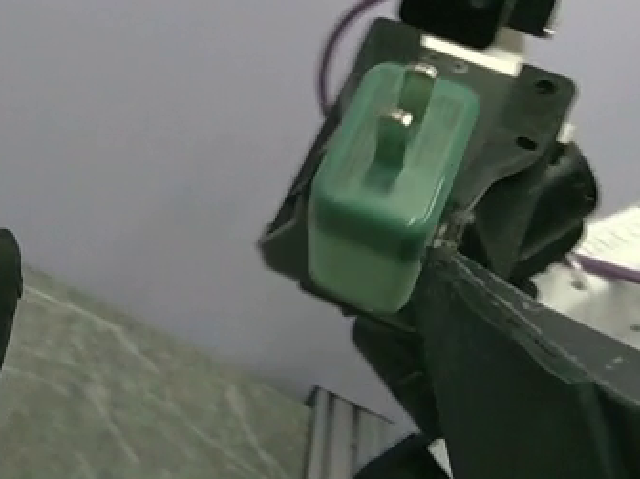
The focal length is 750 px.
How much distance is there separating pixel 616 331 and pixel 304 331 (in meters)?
0.406

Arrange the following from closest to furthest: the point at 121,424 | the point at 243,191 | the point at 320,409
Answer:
the point at 121,424 < the point at 243,191 < the point at 320,409

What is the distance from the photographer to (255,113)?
0.713 metres

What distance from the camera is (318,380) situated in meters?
0.815

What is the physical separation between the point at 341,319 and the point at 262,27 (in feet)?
1.009

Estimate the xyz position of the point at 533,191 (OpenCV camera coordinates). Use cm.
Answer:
(6.8, -1.6, 24.5)

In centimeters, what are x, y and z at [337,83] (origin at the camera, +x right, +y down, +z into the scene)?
(1.6, -14.8, 70.1)

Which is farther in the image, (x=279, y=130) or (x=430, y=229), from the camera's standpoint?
(x=279, y=130)

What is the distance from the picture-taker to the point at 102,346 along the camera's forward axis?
69.7 cm

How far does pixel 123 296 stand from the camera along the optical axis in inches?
30.85

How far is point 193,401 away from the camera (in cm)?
69.5

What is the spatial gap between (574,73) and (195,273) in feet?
1.351

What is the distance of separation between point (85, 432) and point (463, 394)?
52.5 centimetres

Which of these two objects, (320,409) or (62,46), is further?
(320,409)

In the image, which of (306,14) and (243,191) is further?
(243,191)

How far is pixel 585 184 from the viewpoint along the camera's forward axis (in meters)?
0.348

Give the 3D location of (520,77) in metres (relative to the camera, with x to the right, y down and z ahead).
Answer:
(0.069, -0.057, 0.263)

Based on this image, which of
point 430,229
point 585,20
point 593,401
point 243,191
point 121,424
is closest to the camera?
point 593,401

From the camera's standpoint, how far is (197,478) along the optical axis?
612 millimetres

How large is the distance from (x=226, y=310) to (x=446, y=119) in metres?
0.643

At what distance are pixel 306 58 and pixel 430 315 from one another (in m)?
0.577

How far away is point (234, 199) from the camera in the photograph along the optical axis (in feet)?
2.438

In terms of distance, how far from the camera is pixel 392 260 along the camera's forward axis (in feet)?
0.525
